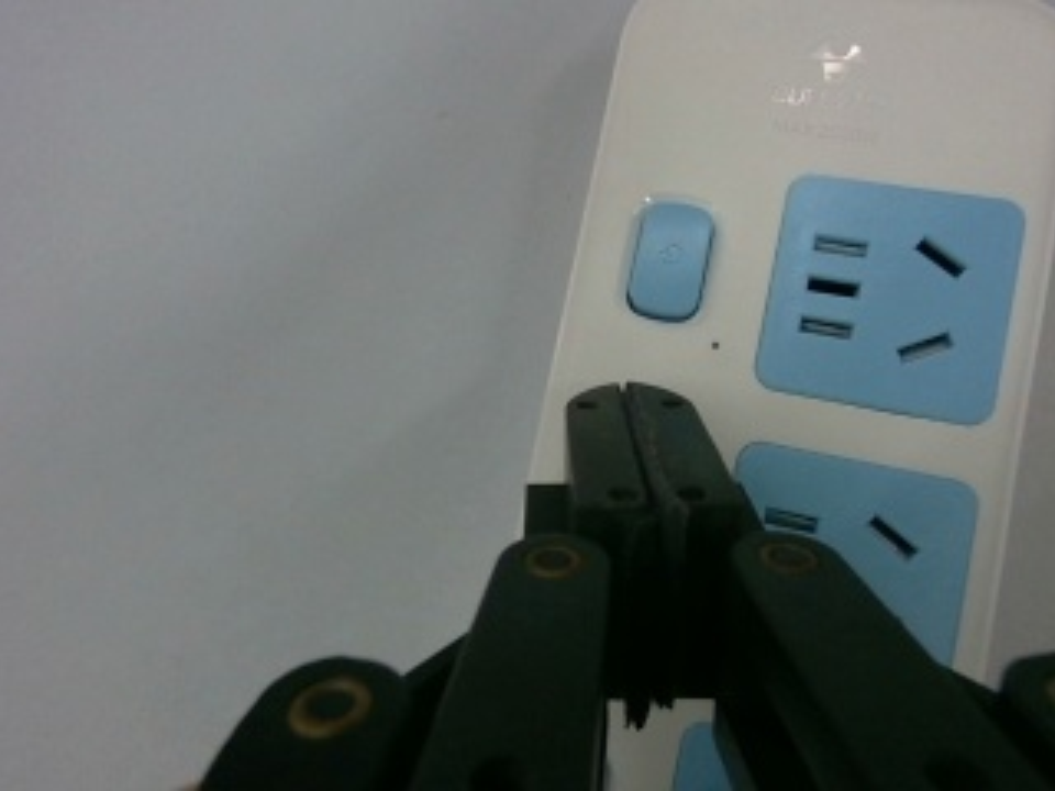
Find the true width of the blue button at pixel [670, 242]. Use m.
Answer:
0.012 metres
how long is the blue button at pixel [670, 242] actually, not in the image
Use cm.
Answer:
1.8 centimetres
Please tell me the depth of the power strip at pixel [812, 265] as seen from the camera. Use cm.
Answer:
11.3 centimetres
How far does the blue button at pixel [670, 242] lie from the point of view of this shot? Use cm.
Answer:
11.7 centimetres
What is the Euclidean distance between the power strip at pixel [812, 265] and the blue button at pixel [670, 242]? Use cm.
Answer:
2.3 centimetres
